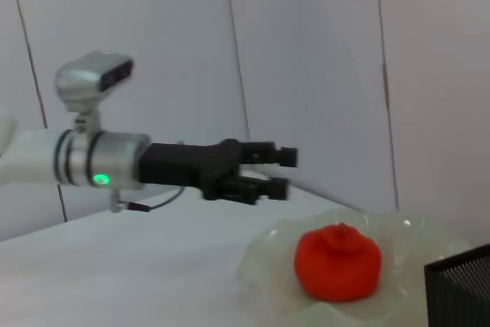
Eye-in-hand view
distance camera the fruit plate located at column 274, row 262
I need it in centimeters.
57.8 centimeters from the camera.

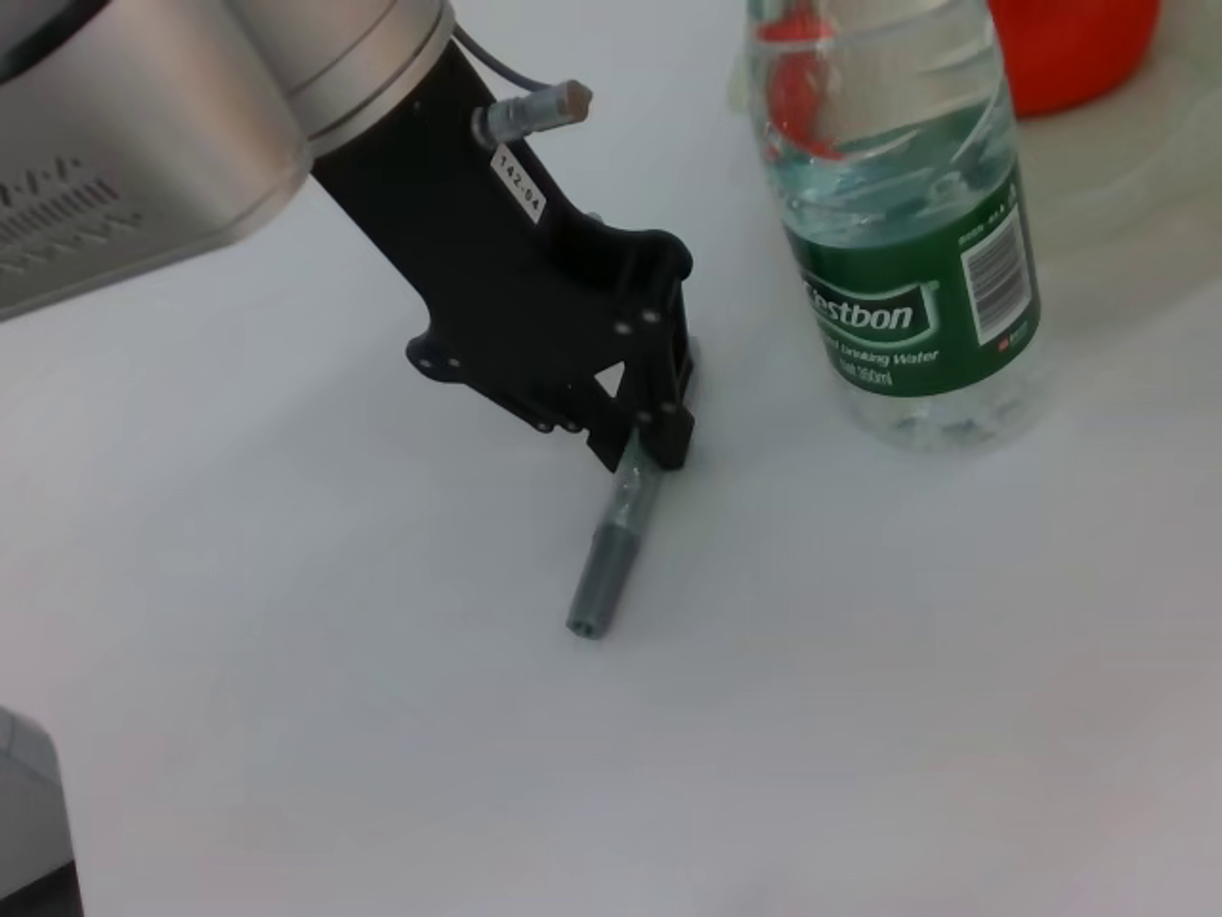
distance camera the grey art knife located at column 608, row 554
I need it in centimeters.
32.6 centimeters from the camera.

